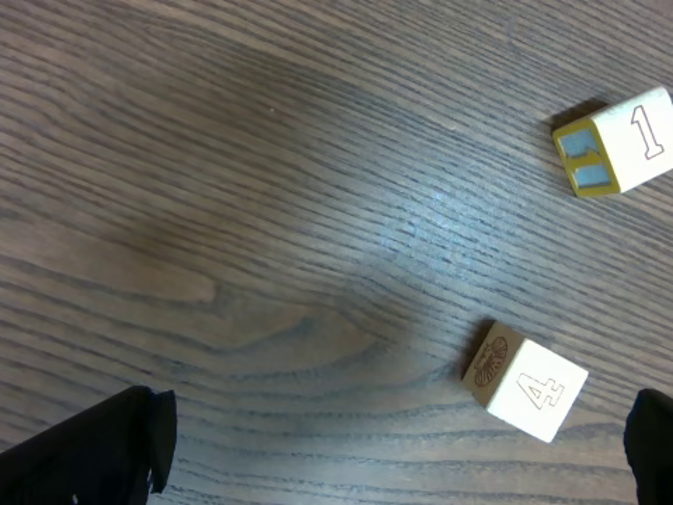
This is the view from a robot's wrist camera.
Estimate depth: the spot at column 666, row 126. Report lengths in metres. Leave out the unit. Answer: 0.151
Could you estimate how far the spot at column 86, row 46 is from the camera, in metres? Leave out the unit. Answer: 0.173
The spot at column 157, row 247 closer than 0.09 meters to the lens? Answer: no
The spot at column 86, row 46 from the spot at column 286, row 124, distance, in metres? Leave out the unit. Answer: 0.075
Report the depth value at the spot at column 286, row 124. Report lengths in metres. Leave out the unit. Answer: 0.177
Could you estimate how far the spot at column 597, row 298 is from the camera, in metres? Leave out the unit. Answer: 0.187
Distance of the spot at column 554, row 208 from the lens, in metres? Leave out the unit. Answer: 0.183
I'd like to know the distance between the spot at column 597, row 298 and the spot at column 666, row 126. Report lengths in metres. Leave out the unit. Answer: 0.074
